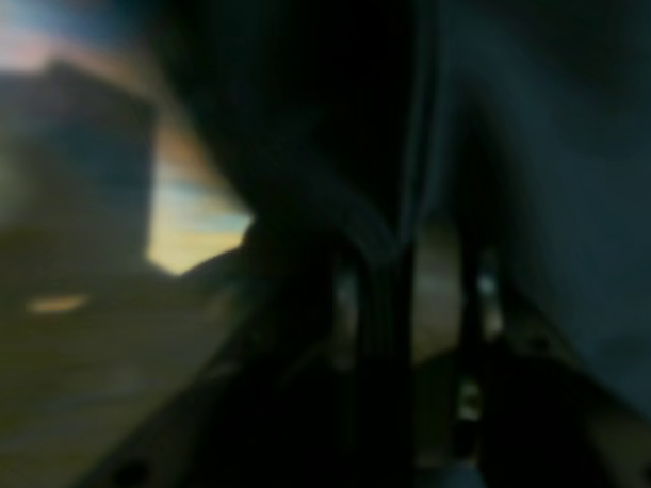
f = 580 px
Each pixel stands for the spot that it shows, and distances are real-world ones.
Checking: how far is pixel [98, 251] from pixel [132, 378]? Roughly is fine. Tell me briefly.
Straight-line distance, pixel [98, 251] to pixel [132, 378]: 1 in.

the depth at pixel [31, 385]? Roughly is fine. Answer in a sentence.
Pixel [31, 385] has a depth from the camera of 5 in.

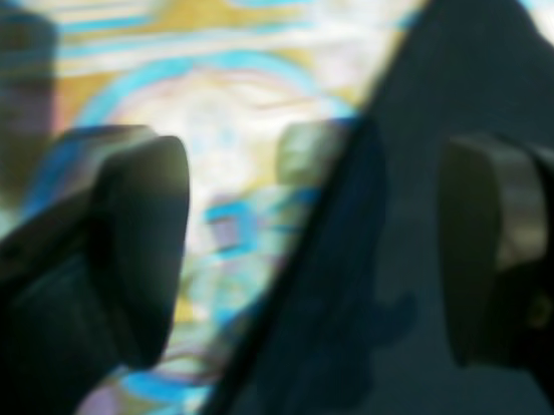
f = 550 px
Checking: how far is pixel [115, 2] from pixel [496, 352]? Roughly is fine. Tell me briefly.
Straight-line distance, pixel [115, 2] to pixel [496, 352]: 4 in.

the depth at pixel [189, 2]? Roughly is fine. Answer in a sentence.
Pixel [189, 2] has a depth from the camera of 5 in.

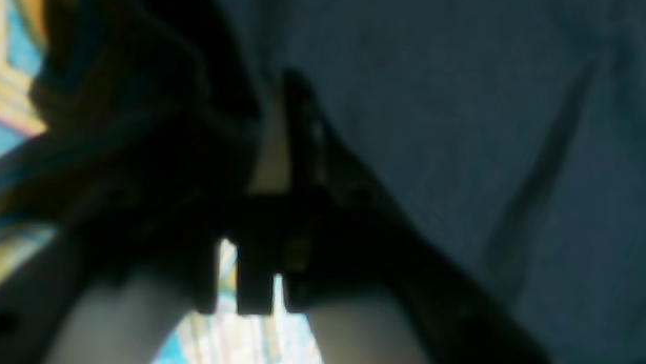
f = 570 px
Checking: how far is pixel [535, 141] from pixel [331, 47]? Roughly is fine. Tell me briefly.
Straight-line distance, pixel [535, 141] to pixel [331, 47]: 4 in.

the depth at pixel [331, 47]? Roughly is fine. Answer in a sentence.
Pixel [331, 47] has a depth from the camera of 5 in.

